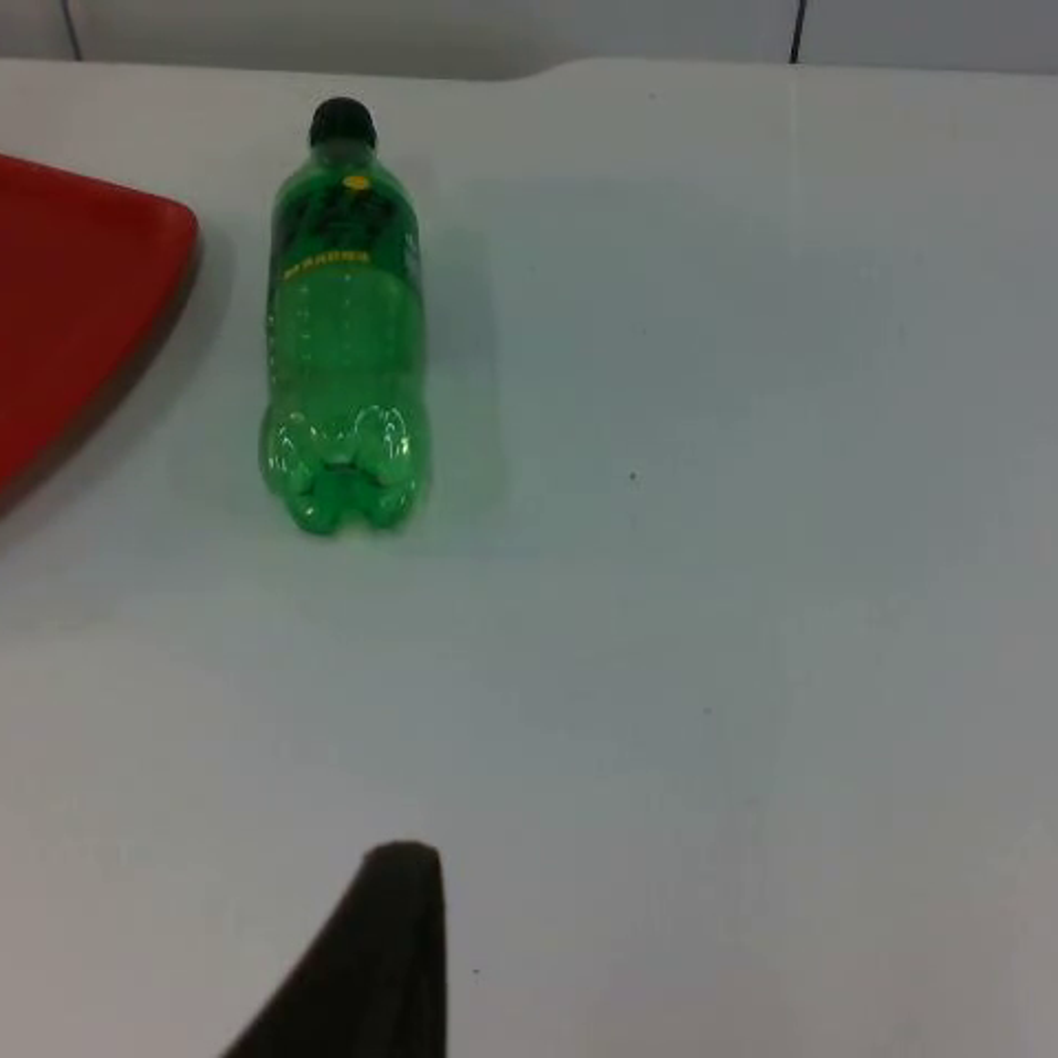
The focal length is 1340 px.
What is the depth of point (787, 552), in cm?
50.7
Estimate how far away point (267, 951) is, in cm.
40.6
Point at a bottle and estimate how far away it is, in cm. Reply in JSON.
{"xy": [344, 419], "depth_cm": 47.8}
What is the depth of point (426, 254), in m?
0.627
